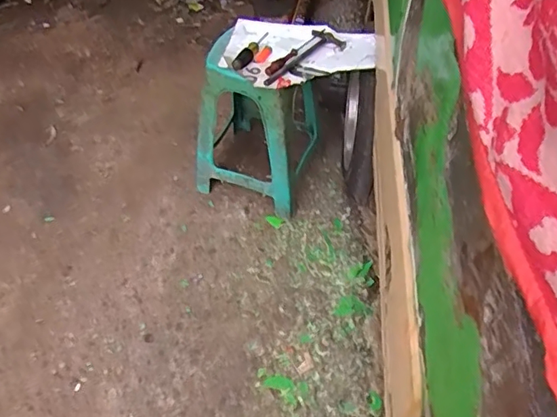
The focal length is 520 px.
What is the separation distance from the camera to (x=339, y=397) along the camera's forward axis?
125.1cm

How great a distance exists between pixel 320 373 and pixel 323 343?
0.075m

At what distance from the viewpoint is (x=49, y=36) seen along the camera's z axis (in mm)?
2210

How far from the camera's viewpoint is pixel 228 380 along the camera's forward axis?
1.275 meters

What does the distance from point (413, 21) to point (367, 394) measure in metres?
0.867

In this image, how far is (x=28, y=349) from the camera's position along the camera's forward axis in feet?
4.376

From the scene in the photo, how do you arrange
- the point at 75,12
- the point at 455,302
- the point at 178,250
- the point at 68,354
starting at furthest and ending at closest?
the point at 75,12, the point at 178,250, the point at 68,354, the point at 455,302

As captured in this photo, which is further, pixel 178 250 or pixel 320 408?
pixel 178 250

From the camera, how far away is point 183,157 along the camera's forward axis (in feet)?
5.599

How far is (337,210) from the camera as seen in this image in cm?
160.5

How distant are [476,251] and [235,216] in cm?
113.8

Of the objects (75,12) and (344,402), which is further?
(75,12)

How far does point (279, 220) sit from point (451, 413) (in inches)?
41.27

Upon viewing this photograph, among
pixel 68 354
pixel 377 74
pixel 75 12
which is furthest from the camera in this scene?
pixel 75 12

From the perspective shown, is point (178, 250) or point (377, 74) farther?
point (178, 250)

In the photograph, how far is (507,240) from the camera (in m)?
0.411

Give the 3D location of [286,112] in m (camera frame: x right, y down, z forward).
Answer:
(0.022, -0.247, 1.330)

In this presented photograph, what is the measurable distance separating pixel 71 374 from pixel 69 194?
1.963 feet

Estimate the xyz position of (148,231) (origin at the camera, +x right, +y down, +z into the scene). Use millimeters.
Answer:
(-393, 68, 1562)

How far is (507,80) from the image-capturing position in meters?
0.469

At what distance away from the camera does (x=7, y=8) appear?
6.711 feet

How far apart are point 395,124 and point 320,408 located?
0.705 metres

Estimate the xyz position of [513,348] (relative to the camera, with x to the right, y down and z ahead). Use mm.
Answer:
(181, 108, 400)
